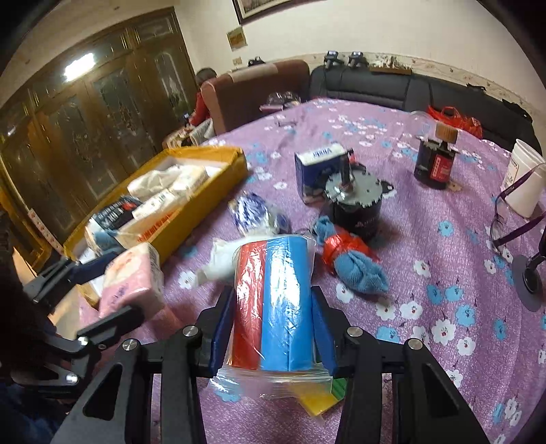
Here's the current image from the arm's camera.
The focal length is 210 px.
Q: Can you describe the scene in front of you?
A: I'm looking at a table covered with a speckled, multicoloured cloth, with a variety of small objects spread across it and a box on the left. A clear-wrapped item is in front of me, close to the bottom of my view. Behind the table there is dark seating along the wall, and there are tall wooden cabinets on the left.
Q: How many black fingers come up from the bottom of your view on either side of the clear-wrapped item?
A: There are two black fingers, one on each side of it.
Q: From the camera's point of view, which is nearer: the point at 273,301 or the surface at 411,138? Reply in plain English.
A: Between the point at 273,301 and the surface at 411,138, the one that comes first in depth is the point at 273,301.
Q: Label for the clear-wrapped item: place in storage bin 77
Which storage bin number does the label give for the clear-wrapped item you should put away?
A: The label gives storage bin 77.
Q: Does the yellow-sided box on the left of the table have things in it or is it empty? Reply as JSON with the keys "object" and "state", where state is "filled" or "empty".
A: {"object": "yellow-sided box", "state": "filled"}
